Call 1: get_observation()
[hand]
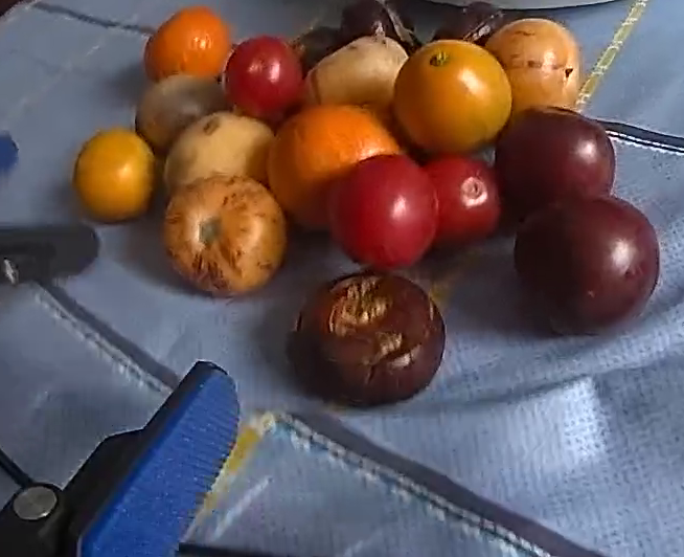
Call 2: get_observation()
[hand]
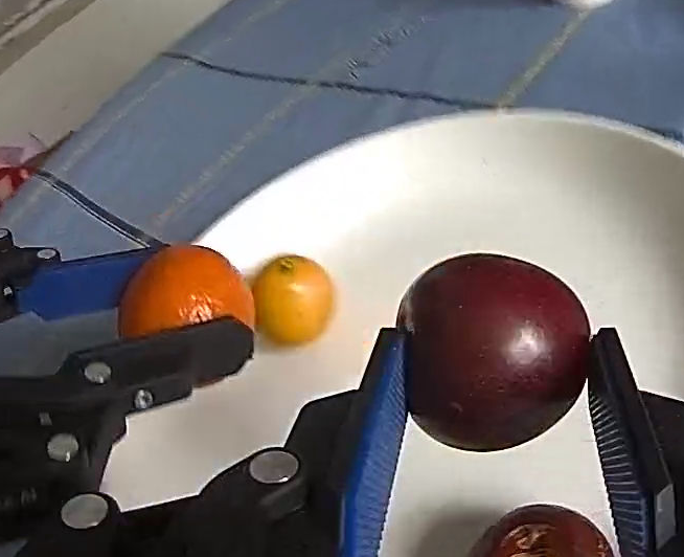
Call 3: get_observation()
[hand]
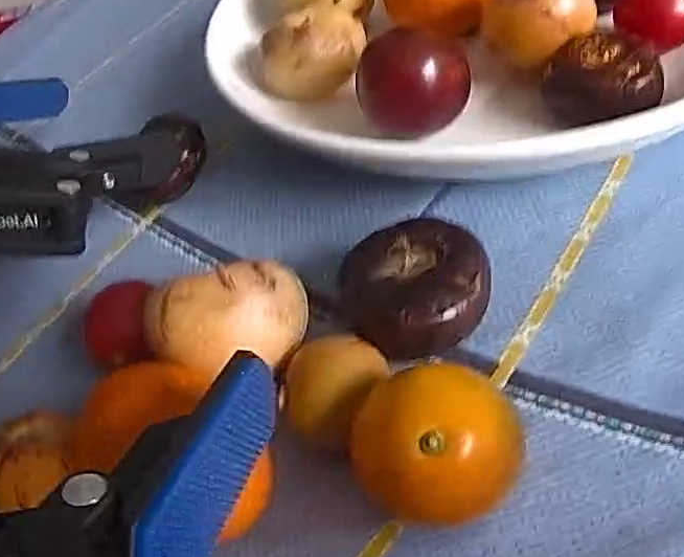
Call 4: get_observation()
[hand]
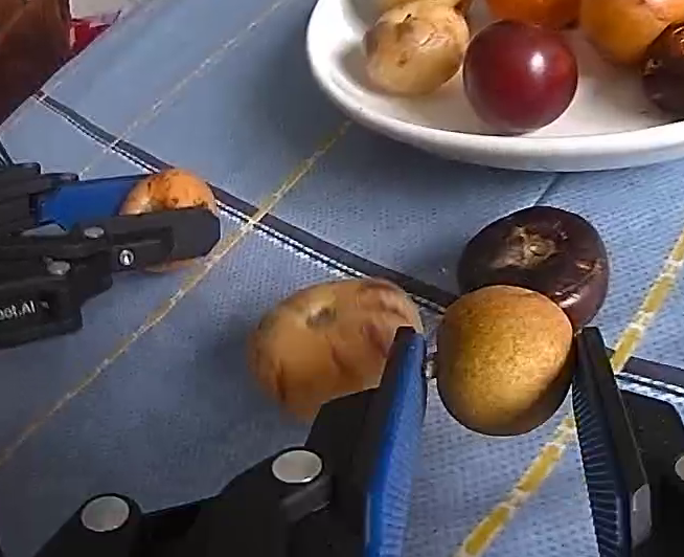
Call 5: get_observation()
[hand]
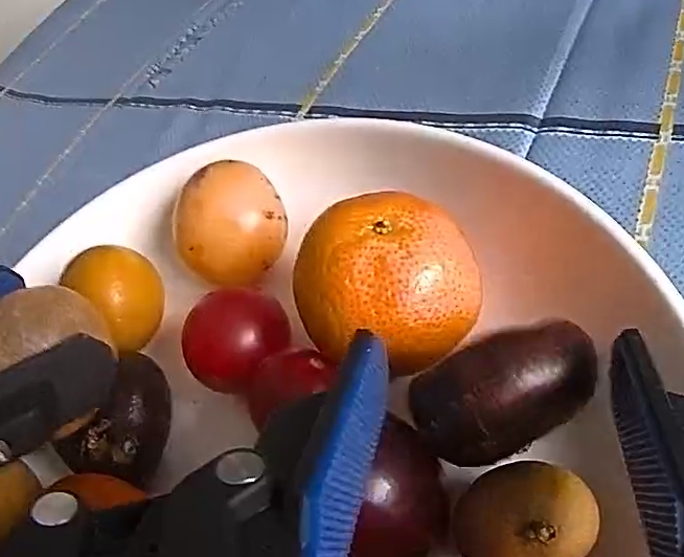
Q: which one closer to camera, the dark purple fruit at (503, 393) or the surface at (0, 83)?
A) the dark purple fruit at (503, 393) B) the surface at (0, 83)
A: A
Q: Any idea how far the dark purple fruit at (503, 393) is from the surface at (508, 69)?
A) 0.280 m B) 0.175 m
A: B
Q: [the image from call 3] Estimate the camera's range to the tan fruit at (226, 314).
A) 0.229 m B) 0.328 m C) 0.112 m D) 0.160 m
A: D
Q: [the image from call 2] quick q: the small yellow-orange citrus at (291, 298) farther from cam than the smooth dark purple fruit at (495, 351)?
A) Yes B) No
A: A
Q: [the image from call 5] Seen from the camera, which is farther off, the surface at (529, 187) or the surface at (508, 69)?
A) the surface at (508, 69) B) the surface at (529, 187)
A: A
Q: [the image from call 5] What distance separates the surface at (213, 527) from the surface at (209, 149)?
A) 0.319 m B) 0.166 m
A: B
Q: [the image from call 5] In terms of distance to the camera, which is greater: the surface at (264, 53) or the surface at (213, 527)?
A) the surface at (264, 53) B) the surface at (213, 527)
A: A
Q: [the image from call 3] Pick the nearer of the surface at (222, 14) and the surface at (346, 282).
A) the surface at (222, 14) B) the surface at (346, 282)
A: B
